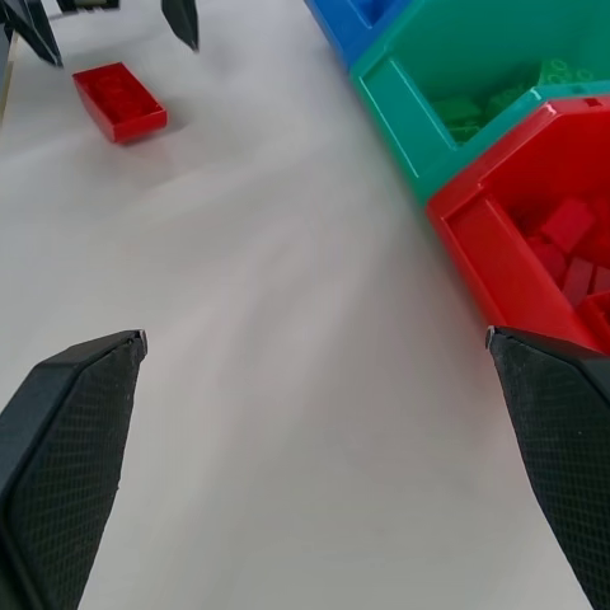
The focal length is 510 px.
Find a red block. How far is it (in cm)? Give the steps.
Location: (117, 101)
Edges: (96, 121), (138, 83)
Size in pixels = √((138 - 96)² + (121 - 83)²) = 57 px
Real size ≈ 3.4 cm
Depth = focal length × real size / size in pixels = 510 × 3.4 / 57 = 30.4 cm
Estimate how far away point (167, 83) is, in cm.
33.2
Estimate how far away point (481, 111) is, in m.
0.30
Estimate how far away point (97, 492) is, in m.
0.07
